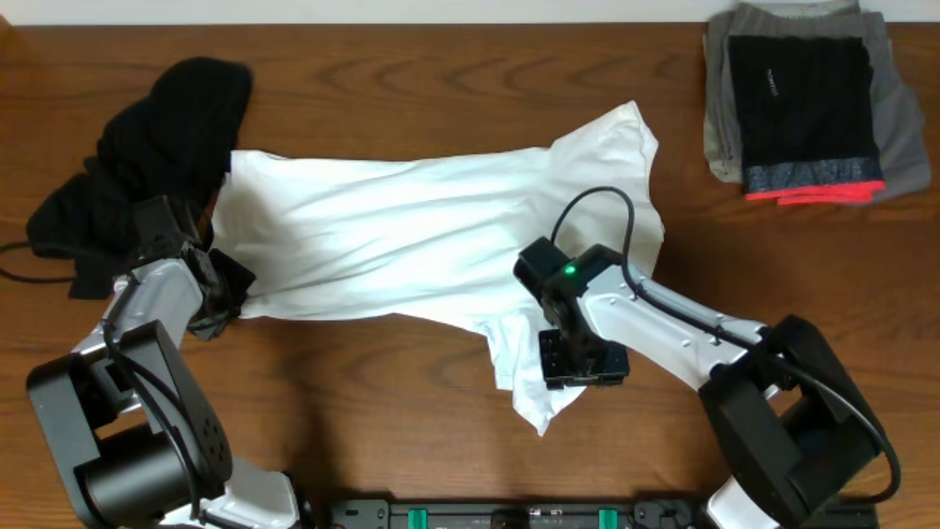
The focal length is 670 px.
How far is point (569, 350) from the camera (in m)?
0.76
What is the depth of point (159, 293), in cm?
56.8
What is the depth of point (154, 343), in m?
0.46
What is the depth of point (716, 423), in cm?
47.5
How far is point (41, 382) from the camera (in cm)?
45.0
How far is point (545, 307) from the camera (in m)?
0.67
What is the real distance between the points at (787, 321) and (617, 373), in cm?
32.3
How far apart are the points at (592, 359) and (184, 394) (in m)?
0.44
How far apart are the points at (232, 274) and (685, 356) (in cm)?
57.2
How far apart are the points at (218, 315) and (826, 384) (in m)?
0.67
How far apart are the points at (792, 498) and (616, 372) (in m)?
0.34
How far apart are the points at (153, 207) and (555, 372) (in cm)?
48.5
